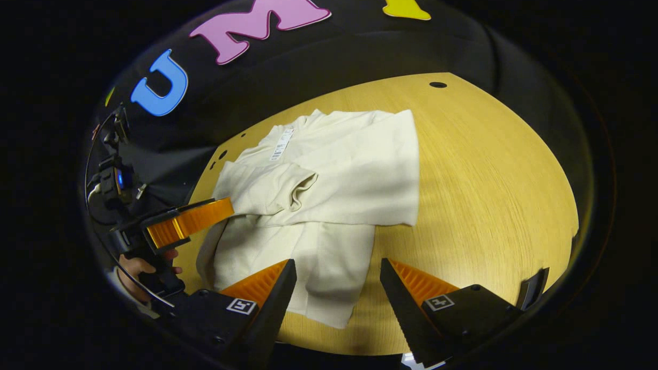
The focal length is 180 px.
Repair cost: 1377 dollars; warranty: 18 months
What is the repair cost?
1377 dollars

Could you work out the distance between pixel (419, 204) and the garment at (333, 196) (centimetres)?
11.6 cm

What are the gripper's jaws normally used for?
Grasping and holding objects

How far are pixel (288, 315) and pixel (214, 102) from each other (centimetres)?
75.4 cm

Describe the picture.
A fisheye view shows a cream-coloured garment partly folded on a light wooden table, with black and orange grippers around it and colourful letters on a black backdrop.

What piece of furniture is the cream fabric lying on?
Table

